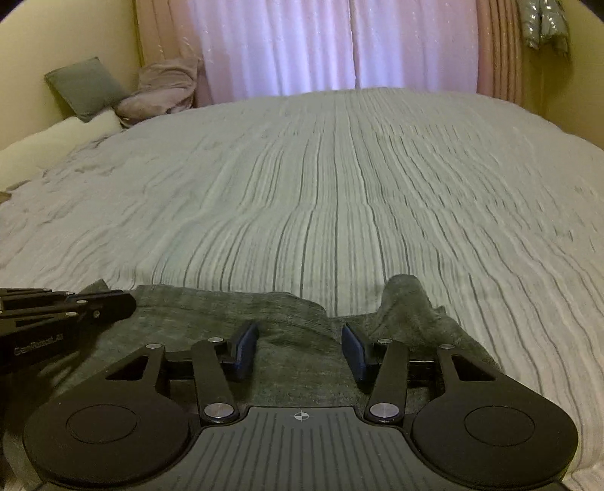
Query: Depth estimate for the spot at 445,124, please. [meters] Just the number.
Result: 0.477
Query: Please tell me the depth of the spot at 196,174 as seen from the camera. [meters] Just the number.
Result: 0.391
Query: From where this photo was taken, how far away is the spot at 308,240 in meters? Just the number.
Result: 0.228
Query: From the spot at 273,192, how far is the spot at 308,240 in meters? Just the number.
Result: 0.104
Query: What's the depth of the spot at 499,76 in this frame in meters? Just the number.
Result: 0.966
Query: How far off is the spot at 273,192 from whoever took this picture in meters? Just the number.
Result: 0.305
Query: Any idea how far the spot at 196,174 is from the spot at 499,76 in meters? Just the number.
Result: 1.664
